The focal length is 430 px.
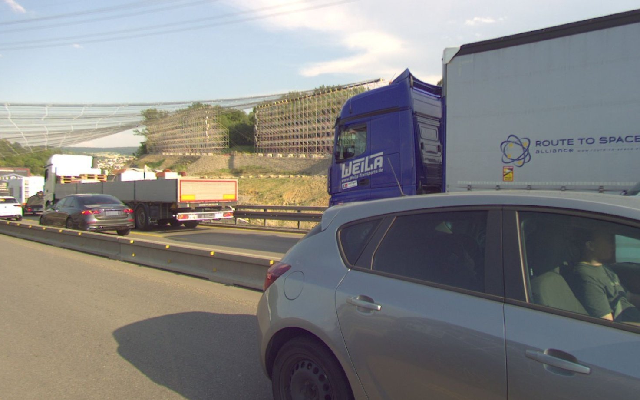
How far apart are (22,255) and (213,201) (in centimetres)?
651

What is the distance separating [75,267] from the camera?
8.84m

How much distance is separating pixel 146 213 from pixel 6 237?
4768 millimetres

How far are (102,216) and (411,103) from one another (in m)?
10.4

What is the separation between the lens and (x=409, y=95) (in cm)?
860

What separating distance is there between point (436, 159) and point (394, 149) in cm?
141

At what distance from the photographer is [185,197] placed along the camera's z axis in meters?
15.6

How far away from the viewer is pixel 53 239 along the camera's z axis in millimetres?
12891

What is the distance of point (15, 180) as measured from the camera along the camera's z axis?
32773mm

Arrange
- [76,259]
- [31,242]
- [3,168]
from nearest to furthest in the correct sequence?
1. [76,259]
2. [31,242]
3. [3,168]

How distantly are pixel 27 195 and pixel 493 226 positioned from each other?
36.6 meters

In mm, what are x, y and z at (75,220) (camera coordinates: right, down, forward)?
(-7819, 633, 14137)

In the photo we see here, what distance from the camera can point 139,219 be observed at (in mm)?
14526

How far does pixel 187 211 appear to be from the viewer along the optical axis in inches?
725

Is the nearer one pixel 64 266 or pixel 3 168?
pixel 64 266

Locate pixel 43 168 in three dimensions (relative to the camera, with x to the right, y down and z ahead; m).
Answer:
(-16.39, -1.84, 26.13)

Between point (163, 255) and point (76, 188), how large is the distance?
665 inches

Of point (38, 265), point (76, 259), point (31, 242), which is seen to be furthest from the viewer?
point (31, 242)

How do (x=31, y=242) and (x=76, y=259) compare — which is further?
(x=31, y=242)

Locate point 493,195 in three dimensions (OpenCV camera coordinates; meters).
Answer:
(1.26, -0.03, 3.10)

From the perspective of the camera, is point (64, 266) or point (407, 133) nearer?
point (407, 133)

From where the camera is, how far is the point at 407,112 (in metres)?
8.65

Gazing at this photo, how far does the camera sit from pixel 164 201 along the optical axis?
16.0 metres
